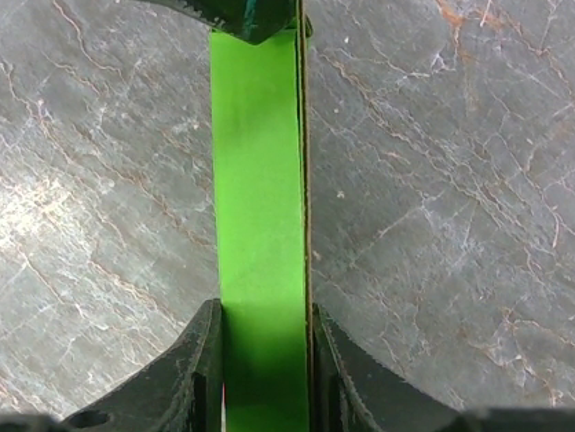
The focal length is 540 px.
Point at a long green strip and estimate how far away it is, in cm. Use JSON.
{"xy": [255, 77], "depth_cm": 13.0}
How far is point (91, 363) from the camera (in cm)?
21.0
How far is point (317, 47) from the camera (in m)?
0.22
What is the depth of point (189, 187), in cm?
21.3
